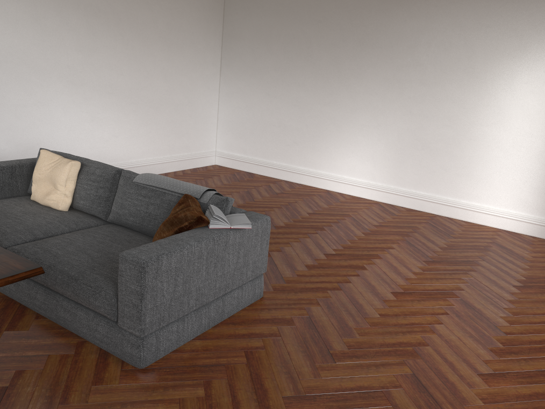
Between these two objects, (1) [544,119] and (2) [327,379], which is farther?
(1) [544,119]

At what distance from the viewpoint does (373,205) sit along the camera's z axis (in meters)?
6.66

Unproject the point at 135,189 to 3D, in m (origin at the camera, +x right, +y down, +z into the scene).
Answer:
(-1.07, -0.12, 3.70)

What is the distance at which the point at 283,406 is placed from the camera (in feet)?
8.00

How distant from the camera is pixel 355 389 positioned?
8.61 feet

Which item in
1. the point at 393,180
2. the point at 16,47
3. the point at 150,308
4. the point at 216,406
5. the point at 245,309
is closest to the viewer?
the point at 216,406

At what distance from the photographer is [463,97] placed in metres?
6.09

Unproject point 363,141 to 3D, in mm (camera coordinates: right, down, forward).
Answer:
(1317, -908, 6911)

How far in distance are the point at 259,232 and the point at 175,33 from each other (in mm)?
4742

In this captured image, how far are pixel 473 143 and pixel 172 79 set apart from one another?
435cm

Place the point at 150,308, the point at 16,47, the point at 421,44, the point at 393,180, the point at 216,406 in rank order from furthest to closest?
the point at 393,180 > the point at 421,44 > the point at 16,47 > the point at 150,308 > the point at 216,406

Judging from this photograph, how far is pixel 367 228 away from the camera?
18.4 ft

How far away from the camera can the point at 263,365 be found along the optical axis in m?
2.77

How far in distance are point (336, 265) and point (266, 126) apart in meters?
3.90

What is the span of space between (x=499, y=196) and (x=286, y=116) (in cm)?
329

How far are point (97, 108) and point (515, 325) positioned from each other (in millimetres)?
5311

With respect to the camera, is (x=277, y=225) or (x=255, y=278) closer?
(x=255, y=278)

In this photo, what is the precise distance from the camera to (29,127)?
547 cm

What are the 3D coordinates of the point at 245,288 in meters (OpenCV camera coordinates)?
(-0.19, 0.60, 3.38)

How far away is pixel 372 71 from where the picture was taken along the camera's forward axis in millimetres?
6667

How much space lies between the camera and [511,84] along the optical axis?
577 centimetres

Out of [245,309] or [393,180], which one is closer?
[245,309]

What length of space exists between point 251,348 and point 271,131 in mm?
5222
